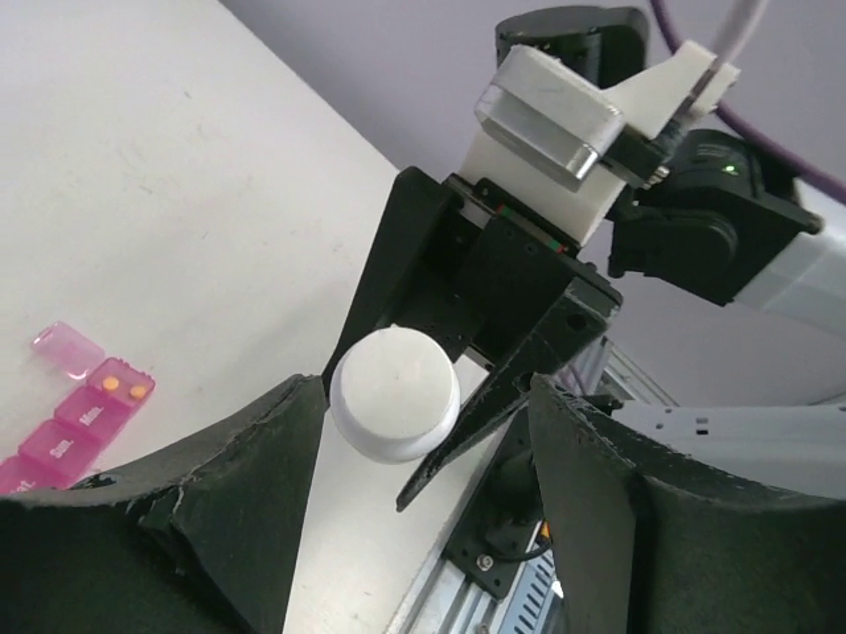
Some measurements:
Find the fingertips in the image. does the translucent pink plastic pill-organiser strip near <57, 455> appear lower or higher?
The translucent pink plastic pill-organiser strip near <57, 455> is lower in the image.
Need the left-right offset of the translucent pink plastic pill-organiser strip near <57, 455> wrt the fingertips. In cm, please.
About 23.6 cm left.
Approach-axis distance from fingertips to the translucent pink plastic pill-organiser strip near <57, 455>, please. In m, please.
Something like 0.060 m.
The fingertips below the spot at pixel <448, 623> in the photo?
No.
